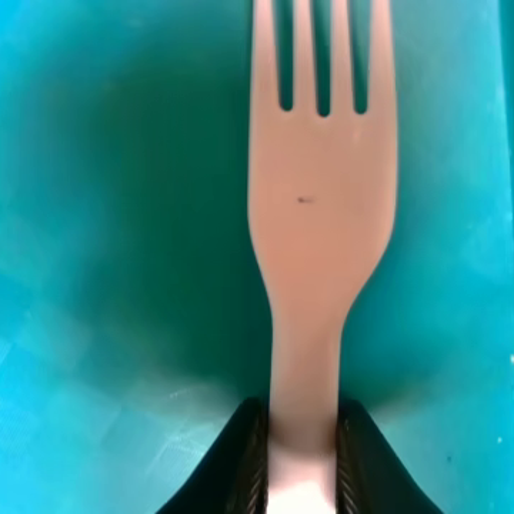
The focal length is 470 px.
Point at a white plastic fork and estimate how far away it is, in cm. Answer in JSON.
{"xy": [321, 194], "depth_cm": 8.2}
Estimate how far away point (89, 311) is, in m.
0.091
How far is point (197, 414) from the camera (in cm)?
9.7
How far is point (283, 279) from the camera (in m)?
0.085
